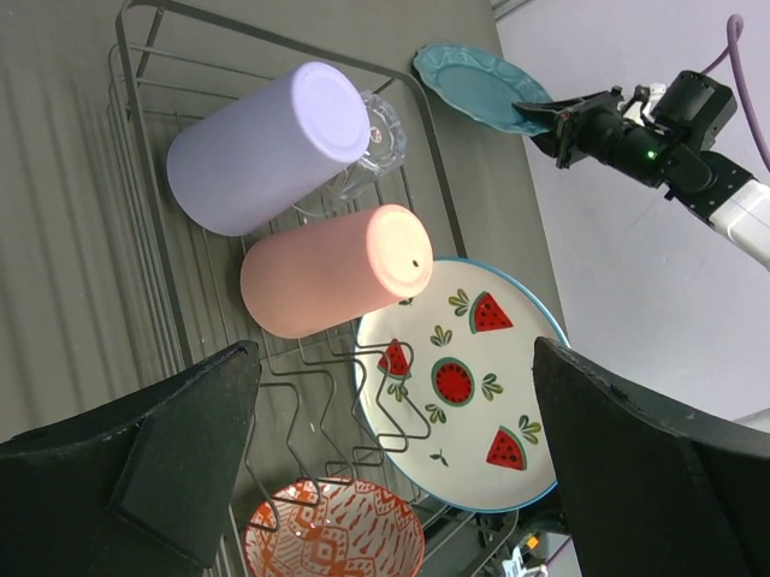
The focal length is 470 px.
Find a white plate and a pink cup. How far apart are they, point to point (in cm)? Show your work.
White plate: at (483, 459), depth ≈ 37.4 cm
Pink cup: at (311, 277), depth ≈ 30.5 cm
Gap across the image ≈ 19.1 cm
Depth gap = 37.4 − 30.5 = 6.9 cm
Distance = √(gap across the image² + depth gap²) = √(19.1² + 6.9²) = 20.3 cm
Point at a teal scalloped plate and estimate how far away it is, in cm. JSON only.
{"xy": [472, 78], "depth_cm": 67.0}
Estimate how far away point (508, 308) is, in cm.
34.5
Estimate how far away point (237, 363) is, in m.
0.13
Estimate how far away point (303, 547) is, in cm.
34.4
